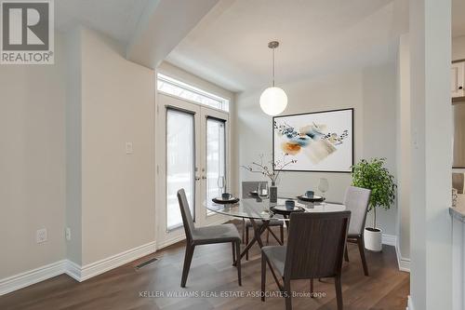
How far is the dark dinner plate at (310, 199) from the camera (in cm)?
255.5
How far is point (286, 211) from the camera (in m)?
2.125
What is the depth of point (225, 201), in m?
2.519
